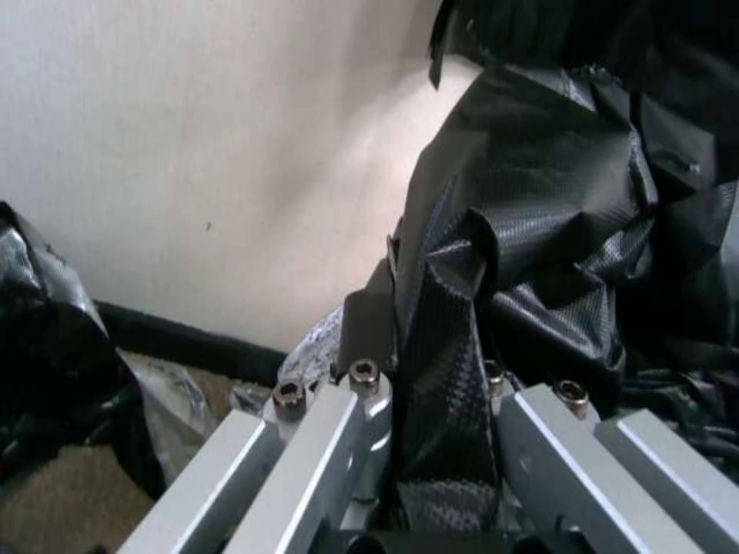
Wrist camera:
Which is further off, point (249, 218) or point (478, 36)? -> point (249, 218)
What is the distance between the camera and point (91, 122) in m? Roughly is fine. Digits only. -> 0.31
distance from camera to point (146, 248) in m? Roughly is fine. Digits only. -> 0.38
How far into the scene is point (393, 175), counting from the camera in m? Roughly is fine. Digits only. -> 0.36
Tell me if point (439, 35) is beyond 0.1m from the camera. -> yes
